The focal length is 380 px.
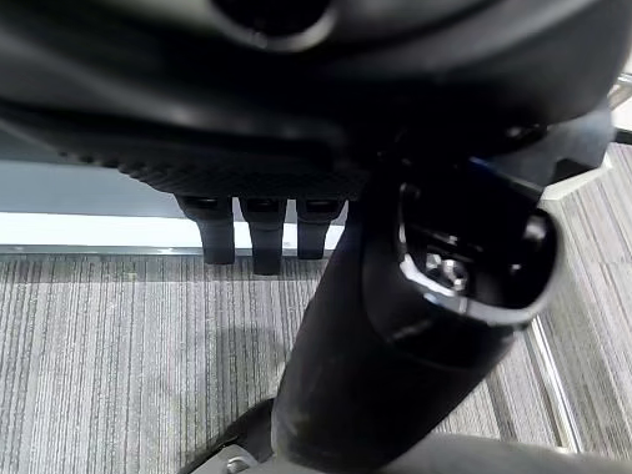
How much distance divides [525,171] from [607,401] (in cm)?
95.0

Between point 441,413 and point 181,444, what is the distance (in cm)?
54.0

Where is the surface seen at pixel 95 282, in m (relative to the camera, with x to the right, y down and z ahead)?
(-0.325, 0.068, 0.545)

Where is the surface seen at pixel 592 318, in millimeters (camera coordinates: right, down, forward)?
(600, 179, 828)

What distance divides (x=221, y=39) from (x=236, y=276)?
588mm

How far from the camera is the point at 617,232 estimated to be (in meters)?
0.965

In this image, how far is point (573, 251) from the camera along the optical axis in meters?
0.892

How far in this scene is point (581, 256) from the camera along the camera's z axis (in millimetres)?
893

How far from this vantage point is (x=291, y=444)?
3.83 inches

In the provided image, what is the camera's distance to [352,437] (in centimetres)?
8.0

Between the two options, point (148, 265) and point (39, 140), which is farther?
point (148, 265)

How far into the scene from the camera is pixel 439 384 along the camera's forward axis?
0.208ft

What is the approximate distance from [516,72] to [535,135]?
15mm

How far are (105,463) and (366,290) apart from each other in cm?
56.8

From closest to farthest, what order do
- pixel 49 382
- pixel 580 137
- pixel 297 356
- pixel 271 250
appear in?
pixel 580 137 → pixel 297 356 → pixel 271 250 → pixel 49 382

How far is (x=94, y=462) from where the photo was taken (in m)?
0.460

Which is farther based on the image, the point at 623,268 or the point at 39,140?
the point at 623,268

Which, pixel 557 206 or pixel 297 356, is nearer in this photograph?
pixel 297 356

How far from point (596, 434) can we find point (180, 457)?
30.03 inches

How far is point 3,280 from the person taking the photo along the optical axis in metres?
0.508

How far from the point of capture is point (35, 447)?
0.447 meters

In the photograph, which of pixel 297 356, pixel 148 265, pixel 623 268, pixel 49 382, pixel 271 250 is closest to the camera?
pixel 297 356

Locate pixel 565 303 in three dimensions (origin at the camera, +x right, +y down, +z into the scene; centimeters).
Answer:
(53.4, 14.5, 82.0)
